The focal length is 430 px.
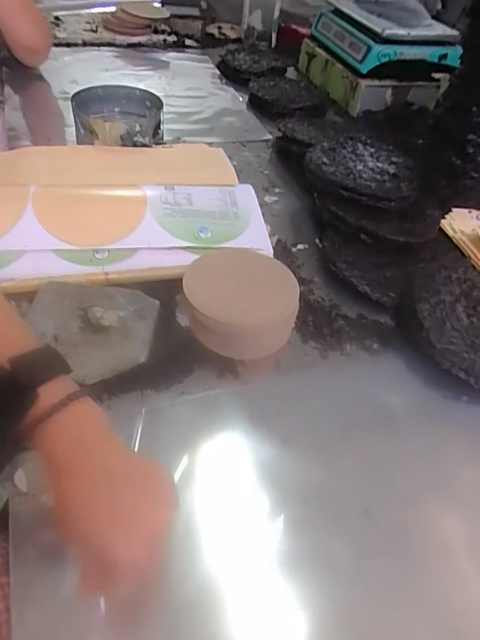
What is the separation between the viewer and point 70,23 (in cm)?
122.2

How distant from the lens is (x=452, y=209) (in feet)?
2.569

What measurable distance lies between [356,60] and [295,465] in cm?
99.2

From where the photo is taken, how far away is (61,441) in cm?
28.9

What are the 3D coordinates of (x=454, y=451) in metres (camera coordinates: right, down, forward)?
(0.240, 0.146, 0.489)

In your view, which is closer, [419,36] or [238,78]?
[419,36]

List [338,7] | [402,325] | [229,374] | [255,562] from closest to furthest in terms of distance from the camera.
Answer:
[255,562], [229,374], [402,325], [338,7]

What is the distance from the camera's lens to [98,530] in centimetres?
29.6

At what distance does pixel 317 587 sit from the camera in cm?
39.7

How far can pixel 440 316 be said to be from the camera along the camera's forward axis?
0.573 meters

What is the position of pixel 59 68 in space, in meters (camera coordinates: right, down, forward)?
(-0.455, -0.633, 1.051)

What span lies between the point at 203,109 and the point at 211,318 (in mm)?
686

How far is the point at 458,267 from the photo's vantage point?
2.049 feet

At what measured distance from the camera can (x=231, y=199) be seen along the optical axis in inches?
26.40

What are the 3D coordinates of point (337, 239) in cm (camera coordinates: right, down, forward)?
(15.8, -13.1, 69.5)

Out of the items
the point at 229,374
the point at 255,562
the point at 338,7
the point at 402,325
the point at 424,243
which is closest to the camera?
the point at 255,562

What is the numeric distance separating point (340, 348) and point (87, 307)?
0.328 metres

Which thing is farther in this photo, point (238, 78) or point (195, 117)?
point (238, 78)

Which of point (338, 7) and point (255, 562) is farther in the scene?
point (338, 7)

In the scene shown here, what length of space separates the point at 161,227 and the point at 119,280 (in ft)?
0.312

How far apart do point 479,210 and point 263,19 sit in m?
0.922

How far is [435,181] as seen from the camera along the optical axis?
80.3 cm

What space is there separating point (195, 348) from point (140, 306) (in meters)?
0.086
